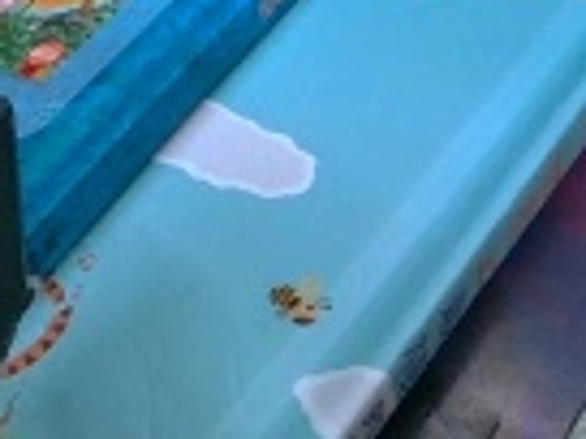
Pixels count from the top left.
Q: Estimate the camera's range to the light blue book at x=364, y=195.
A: Roughly 122 millimetres.
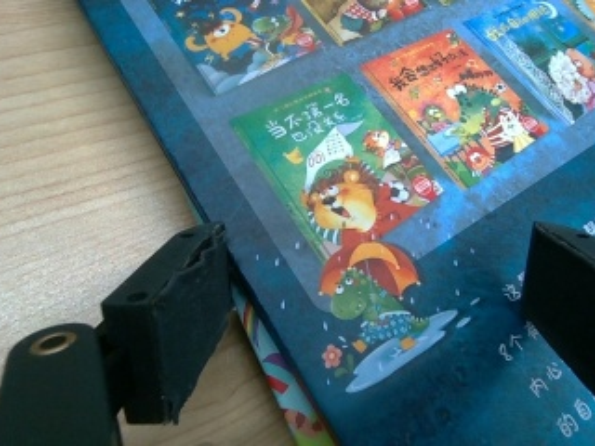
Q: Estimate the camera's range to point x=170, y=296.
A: Roughly 65 millimetres.
